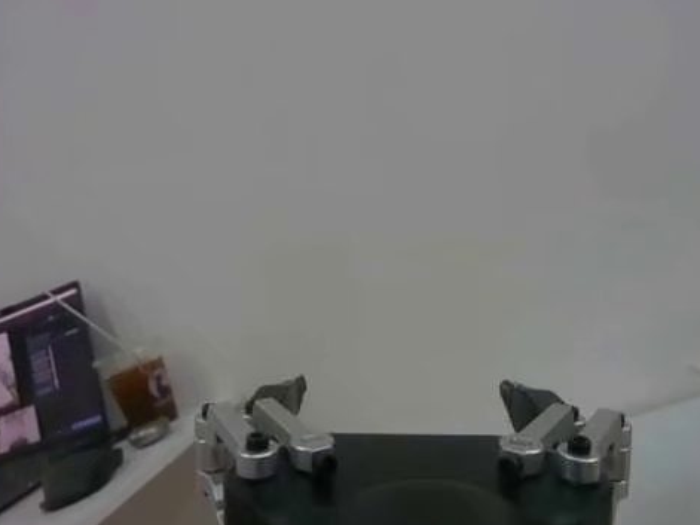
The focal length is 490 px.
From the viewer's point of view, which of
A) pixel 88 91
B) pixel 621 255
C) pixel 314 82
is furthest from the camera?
pixel 88 91

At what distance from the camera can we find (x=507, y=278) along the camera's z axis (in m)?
0.66

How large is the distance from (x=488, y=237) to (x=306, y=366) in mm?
332

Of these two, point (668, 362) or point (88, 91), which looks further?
point (88, 91)

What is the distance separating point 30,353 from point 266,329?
40.2 cm

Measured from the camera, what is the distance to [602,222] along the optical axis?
2.045 feet

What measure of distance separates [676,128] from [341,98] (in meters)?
0.44

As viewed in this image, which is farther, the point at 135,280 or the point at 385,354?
the point at 135,280

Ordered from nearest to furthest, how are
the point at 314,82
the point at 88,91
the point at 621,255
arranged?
the point at 621,255, the point at 314,82, the point at 88,91

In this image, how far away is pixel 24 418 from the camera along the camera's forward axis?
2.662ft

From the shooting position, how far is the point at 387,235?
2.281 feet

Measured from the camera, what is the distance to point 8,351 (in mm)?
843

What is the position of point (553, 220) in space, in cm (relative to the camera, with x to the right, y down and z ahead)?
(27.4, -5.6, 63.8)

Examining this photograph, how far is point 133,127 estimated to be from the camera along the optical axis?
77.1cm

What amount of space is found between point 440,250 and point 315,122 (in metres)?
0.25

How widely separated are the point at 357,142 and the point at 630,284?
41.9 cm

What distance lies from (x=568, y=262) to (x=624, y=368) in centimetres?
16.6

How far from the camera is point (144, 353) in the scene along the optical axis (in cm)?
74.6

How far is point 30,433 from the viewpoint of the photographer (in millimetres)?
802

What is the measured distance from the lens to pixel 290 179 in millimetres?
720

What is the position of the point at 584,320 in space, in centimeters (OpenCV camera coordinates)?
(32.2, 7.9, 64.4)

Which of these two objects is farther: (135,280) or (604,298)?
(135,280)

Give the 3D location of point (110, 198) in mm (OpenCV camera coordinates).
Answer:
(-374, -100, 796)
